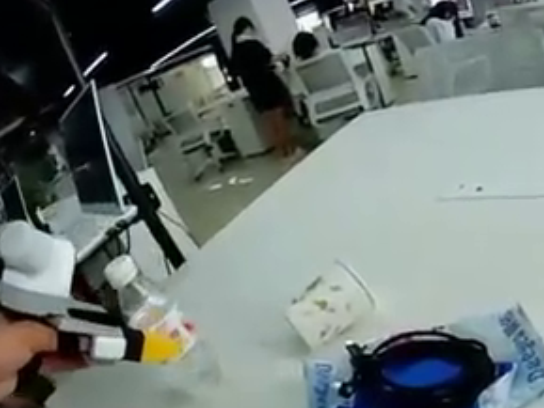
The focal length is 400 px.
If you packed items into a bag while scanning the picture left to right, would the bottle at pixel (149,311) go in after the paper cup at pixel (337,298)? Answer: No
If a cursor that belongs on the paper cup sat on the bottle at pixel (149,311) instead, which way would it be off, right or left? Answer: Left
